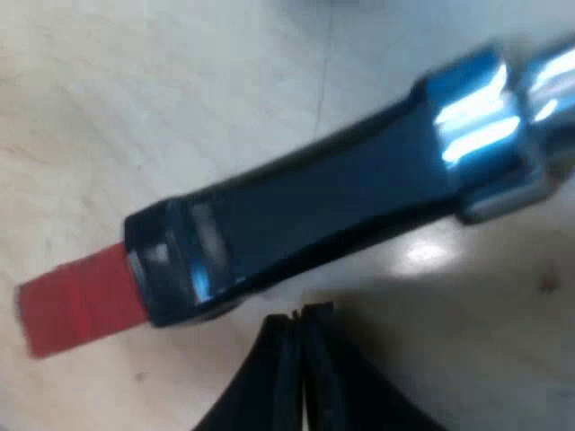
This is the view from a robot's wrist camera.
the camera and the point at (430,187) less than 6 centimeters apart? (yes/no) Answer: No.
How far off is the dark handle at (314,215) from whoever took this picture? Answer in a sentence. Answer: The dark handle at (314,215) is at a depth of 9.5 centimeters.
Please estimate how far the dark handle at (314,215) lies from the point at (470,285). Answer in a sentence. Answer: In the real scene, the dark handle at (314,215) and the point at (470,285) are separated by 3.5 centimeters, point to point.
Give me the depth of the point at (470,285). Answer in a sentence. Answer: The point at (470,285) appears at a camera distance of 10.7 centimeters.
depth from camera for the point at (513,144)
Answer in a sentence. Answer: From the viewpoint of this photo, the point at (513,144) is 7.7 centimeters away.
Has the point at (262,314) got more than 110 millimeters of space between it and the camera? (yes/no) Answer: Yes.
